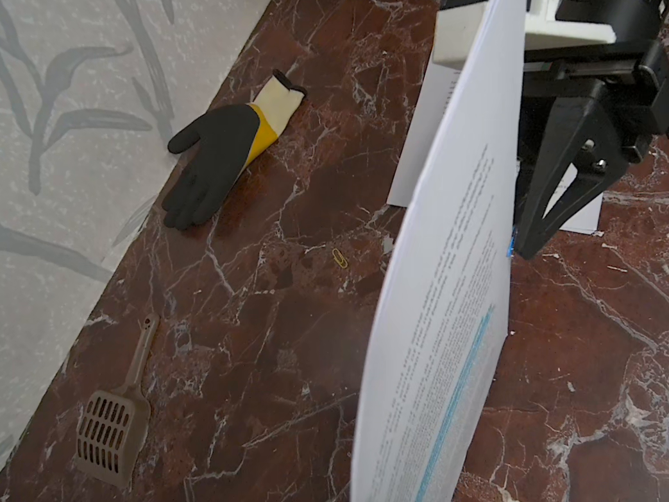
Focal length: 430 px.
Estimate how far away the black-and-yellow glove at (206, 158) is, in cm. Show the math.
Real size ≈ 23.8 cm
Edges: (164, 210), (279, 71)
Size in the image = √((279 - 164)² + (210 - 71)²) = 180 px
Distance = focal length · real size / size in the image = 430 · 23.8 / 180 = 56.9 cm
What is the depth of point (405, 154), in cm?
50.4
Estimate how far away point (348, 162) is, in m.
0.530
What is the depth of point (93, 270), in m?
0.623
